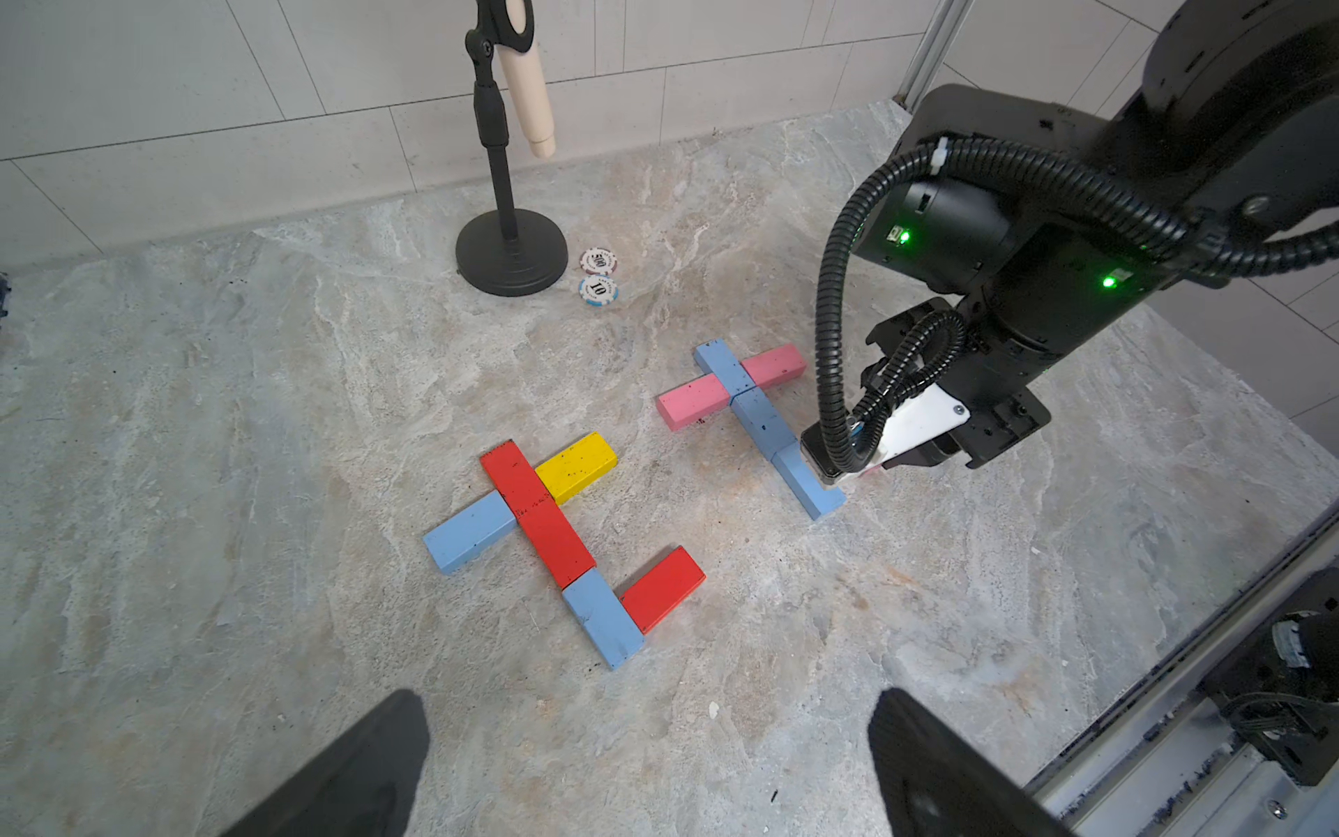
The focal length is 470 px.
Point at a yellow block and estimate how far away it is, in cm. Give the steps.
Position in the image: (588, 460)
Edges: (546, 487), (608, 445)
Apparent span = √((608 − 546)² + (487 − 445)²) = 75 px
Real span ≈ 5.8 cm
Depth = focal length × real span / apparent span = 470 × 5.8 / 75 = 36.3 cm
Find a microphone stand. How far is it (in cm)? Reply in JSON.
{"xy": [509, 245], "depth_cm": 47.9}
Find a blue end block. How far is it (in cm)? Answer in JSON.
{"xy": [602, 614], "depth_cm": 32.0}
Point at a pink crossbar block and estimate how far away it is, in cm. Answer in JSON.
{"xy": [774, 367], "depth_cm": 44.4}
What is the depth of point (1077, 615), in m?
0.370
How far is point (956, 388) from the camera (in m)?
0.281
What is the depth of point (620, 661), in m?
0.308
